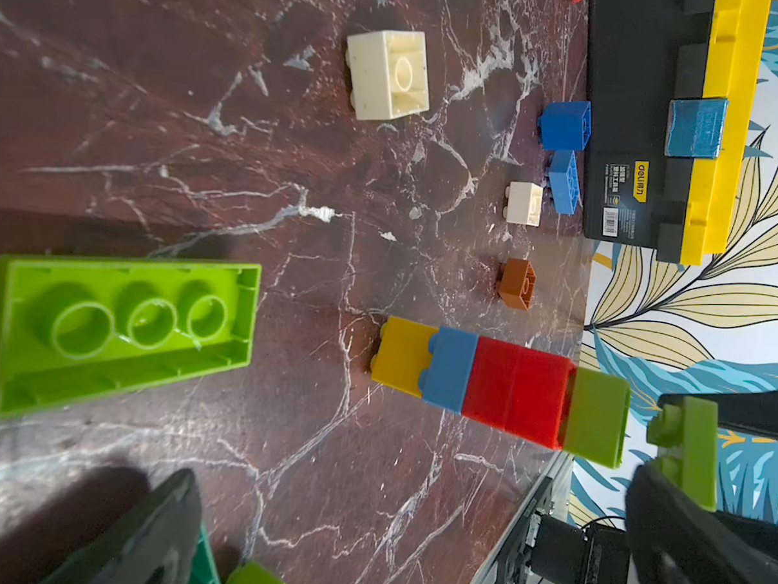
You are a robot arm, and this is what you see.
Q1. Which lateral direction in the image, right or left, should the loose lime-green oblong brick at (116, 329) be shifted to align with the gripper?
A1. right

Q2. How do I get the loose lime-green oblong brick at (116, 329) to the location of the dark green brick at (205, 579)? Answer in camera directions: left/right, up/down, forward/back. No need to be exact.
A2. right 15mm, down 73mm, forward 16mm

